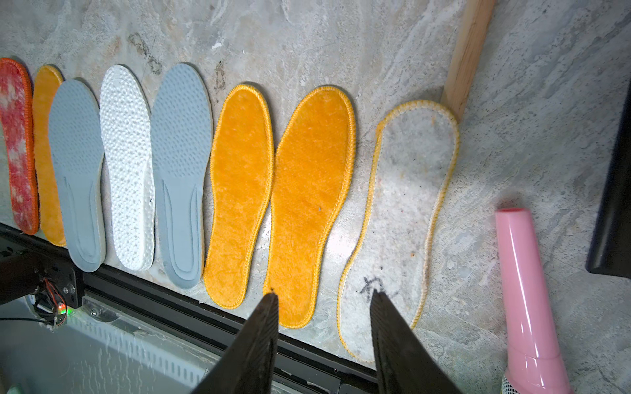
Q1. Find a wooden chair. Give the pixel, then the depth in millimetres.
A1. I don't see a wooden chair.

